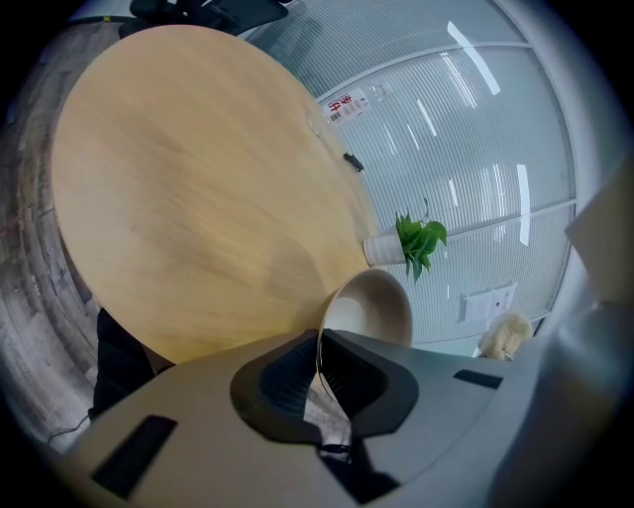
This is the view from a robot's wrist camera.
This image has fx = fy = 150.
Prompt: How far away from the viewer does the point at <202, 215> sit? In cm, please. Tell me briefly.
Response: The point at <202, 215> appears at a camera distance of 9.2 cm.

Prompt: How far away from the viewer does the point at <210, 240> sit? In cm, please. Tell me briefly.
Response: The point at <210, 240> appears at a camera distance of 9.4 cm.

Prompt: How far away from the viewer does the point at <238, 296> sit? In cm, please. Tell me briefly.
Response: The point at <238, 296> appears at a camera distance of 10.2 cm.

